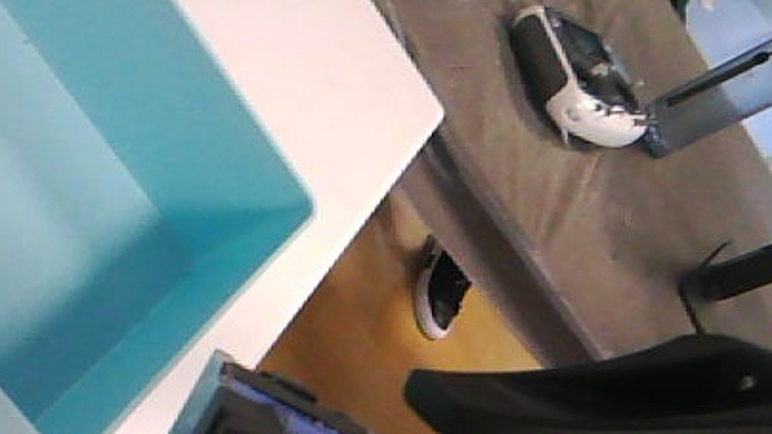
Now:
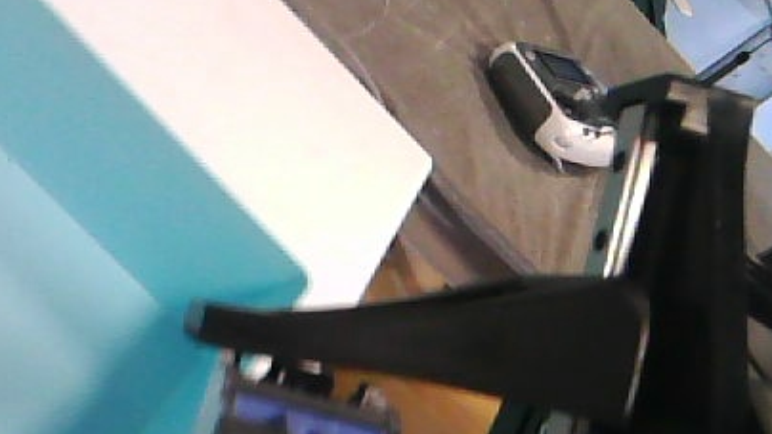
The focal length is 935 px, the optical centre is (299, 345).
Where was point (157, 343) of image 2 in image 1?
[151, 249]
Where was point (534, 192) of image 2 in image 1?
[536, 160]
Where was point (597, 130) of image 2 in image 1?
[608, 108]
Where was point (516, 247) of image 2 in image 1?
[511, 212]
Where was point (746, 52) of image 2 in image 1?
[765, 53]
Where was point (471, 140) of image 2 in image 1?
[484, 98]
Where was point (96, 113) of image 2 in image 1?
[123, 4]
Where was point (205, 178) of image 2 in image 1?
[225, 89]
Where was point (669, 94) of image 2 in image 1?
moved
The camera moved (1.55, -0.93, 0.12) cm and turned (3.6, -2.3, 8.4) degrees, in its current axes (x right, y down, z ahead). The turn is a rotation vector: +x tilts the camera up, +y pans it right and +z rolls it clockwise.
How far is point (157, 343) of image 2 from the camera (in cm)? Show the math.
Match in image 1: (151, 249)
Lens distortion: small
Corrected for the turn = (151, 249) rotated by (-3.6, 2.3, -8.4) degrees = (182, 328)
Parallax in x = 182 − 157 = 25 px
Pixels from centre = 182 − 299 = -117 px
Depth = (focal length × move right − pixels from centre × move ahead) ÷ parallax = (935 × 1.55 − (-117) × 0.12) ÷ 25 = (1449.25 − (-14.04)) ÷ 25 = 1463.29 ÷ 25 = 58.5 cm
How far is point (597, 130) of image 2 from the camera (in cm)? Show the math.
Match in image 1: (608, 108)
Lens distortion: small
Corrected for the turn = (608, 108) rotated by (-3.6, 2.3, -8.4) degrees = (611, 122)
Parallax in x = 611 − 597 = 14 px
Pixels from centre = 611 − 299 = 312 px
Depth = (focal length × move right − pixels from centre × move ahead) ÷ parallax = (935 × 1.55 − 312 × 0.12) ÷ 14 = (1449.25 − 37.44) ÷ 14 = 1411.81 ÷ 14 = 100.8 cm
